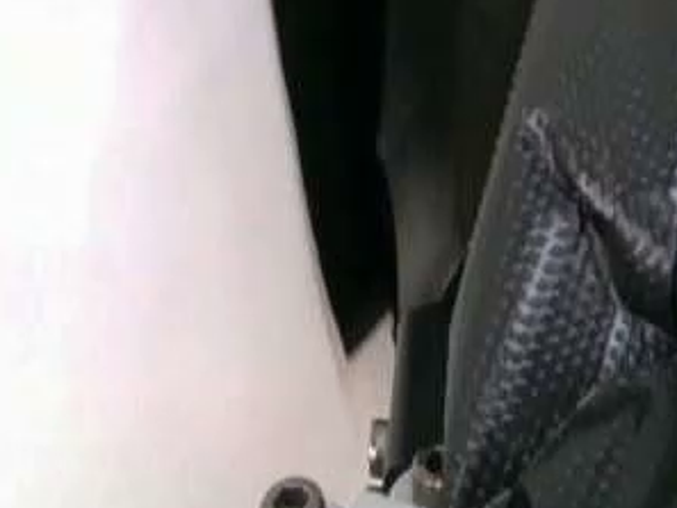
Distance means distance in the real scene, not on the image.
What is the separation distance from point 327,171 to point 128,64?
0.09 meters

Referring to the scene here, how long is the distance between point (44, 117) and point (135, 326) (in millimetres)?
76

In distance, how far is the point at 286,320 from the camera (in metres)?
0.36

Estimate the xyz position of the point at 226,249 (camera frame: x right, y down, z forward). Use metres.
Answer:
(-0.045, -0.001, 0.326)

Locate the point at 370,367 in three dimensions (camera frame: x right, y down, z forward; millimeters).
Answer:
(19, 46, 394)

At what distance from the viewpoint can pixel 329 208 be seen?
329 mm

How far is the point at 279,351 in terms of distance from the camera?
360mm

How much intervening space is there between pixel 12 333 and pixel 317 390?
0.473ft

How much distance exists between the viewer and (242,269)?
333 mm

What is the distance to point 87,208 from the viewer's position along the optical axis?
29.1 cm

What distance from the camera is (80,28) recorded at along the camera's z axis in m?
0.27

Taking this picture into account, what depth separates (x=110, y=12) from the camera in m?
0.27

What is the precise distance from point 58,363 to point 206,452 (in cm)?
8.1

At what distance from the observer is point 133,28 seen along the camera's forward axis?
27.5 centimetres

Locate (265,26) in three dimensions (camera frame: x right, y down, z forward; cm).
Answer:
(-2.7, -6.6, 29.8)

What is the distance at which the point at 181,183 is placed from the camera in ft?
1.00
